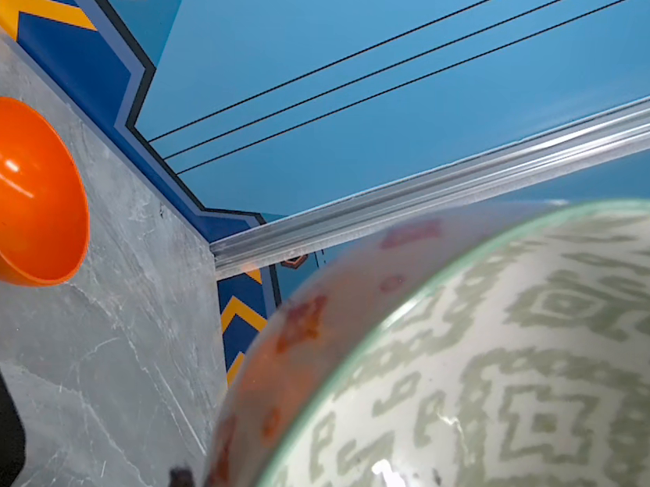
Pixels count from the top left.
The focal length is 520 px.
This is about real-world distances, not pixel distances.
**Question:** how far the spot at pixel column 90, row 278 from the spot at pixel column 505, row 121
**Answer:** 54.6 cm

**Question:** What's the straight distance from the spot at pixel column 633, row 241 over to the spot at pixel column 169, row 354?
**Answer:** 49.9 cm

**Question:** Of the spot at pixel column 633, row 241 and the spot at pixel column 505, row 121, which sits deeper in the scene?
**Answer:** the spot at pixel column 505, row 121

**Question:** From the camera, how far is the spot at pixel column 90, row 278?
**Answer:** 42.7 cm

